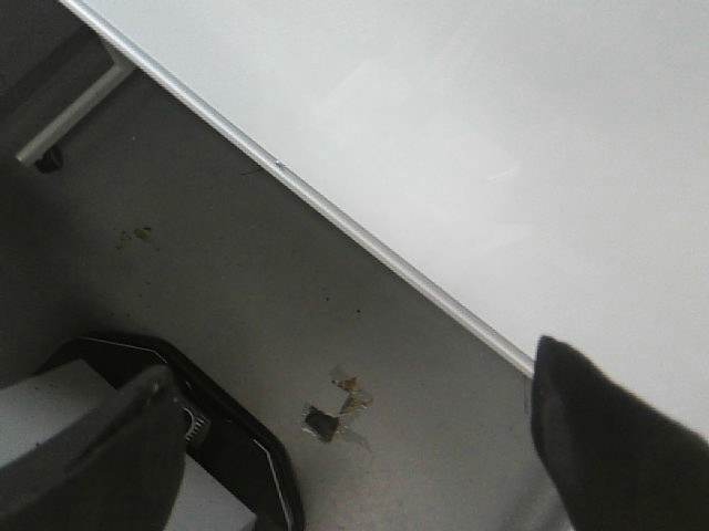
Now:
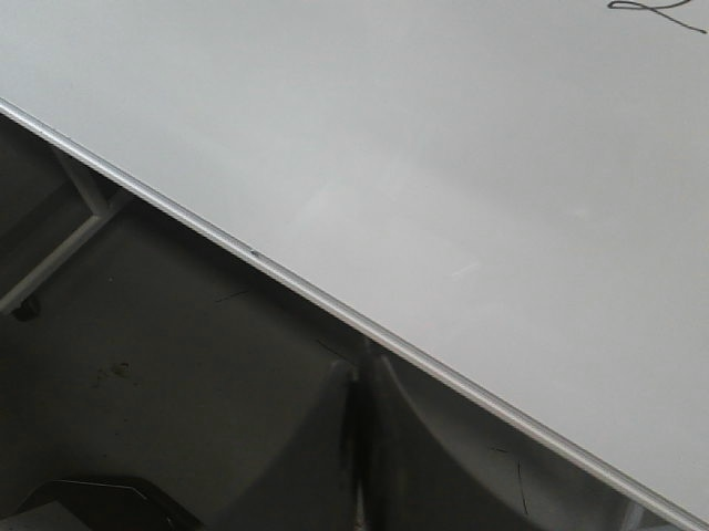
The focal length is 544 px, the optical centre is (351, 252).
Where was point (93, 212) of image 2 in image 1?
[114, 62]
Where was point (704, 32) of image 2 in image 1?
out of view
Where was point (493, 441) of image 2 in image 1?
hidden
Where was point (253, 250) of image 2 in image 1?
[278, 162]
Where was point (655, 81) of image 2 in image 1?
out of view
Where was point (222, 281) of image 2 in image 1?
hidden
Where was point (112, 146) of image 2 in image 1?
[121, 15]
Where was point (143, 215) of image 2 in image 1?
hidden
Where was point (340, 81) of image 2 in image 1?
out of view
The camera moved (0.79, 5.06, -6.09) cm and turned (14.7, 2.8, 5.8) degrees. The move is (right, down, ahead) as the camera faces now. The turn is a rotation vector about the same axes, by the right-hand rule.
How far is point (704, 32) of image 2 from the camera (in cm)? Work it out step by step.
Same point in image 1: out of view, so can't triangulate
Depth by eye ≈ 30.9 cm
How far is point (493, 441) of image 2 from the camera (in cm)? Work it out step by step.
Same point in image 1: hidden, so can't triangulate
Depth by eye ≈ 113.4 cm
